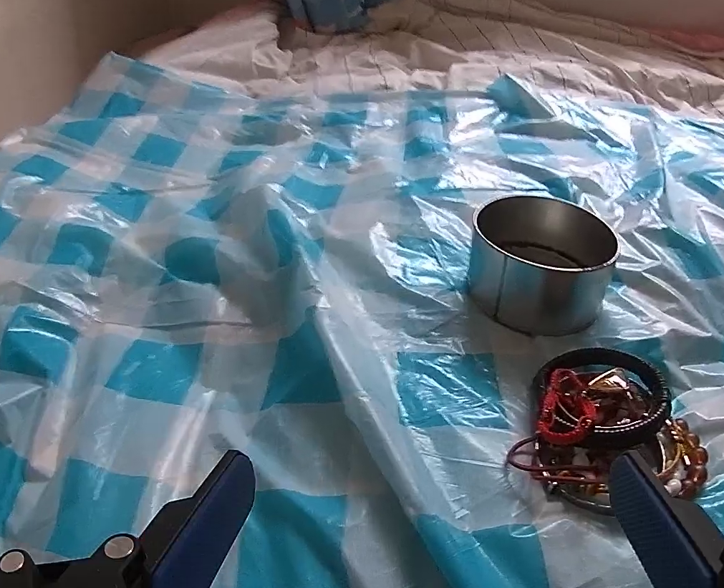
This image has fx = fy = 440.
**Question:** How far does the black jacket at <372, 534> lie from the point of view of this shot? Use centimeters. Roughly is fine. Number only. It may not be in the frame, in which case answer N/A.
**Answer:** N/A

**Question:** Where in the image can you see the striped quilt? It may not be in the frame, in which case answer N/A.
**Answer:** <546, 36>

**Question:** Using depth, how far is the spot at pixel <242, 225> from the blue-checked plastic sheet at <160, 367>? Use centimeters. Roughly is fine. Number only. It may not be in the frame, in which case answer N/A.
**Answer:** 14

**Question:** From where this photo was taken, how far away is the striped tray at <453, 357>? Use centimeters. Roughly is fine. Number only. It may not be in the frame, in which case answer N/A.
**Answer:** N/A

